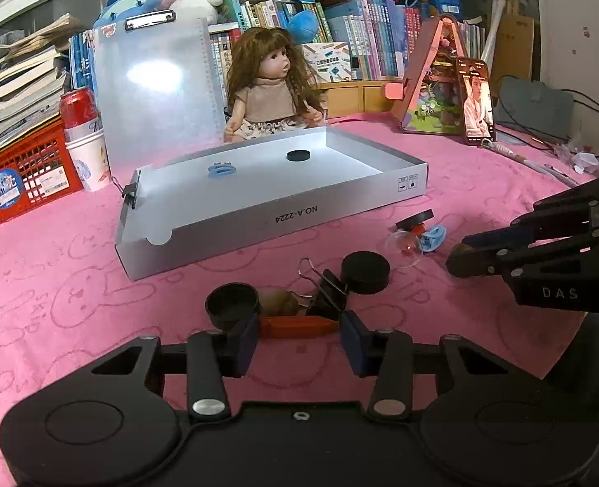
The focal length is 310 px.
Of the pair the point at (467, 312) and the point at (545, 260), the one farther out is the point at (467, 312).
In this image, the depth of the point at (195, 447) is roughly 1.8 inches.
The scene depth at the point at (348, 428) is 2.1 inches.
In this image, the depth of the point at (480, 77) is roughly 17.2 inches.
Comparing the point at (522, 304) and the point at (526, 155), the more distant object is the point at (526, 155).
